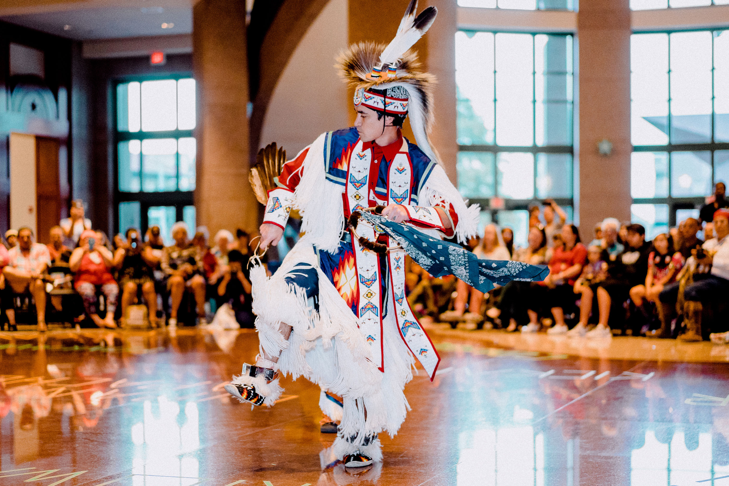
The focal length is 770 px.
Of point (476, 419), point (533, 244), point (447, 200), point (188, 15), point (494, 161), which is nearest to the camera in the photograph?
point (447, 200)

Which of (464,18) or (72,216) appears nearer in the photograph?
(72,216)

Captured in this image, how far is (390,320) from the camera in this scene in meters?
3.53

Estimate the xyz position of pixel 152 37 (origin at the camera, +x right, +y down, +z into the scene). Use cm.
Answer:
(-524, -510, 1917)

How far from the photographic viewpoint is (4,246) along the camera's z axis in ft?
34.2

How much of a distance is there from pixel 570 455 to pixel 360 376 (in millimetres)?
1000

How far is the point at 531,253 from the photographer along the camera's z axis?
952 cm

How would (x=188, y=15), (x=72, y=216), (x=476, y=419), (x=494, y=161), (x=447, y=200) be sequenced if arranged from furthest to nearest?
(x=494, y=161), (x=188, y=15), (x=72, y=216), (x=476, y=419), (x=447, y=200)

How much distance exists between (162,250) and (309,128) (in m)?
7.99

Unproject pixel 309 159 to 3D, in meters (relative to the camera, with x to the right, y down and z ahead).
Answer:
(-0.25, -0.38, 3.54)

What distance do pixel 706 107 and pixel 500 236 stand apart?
38.2 feet

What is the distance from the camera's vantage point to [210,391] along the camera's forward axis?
514 cm

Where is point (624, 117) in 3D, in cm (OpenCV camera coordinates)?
(627, -302, 1867)

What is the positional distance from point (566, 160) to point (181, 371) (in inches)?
613

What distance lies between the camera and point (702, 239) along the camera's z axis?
955 cm

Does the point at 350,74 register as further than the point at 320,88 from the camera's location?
No

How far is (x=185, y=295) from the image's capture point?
10453 mm

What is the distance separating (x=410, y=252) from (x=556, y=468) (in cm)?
108

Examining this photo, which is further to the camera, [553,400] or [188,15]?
[188,15]

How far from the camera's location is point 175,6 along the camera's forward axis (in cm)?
1559

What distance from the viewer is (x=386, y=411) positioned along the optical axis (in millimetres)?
3385

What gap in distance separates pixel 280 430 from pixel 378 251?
1219 mm

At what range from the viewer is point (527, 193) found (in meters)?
19.8
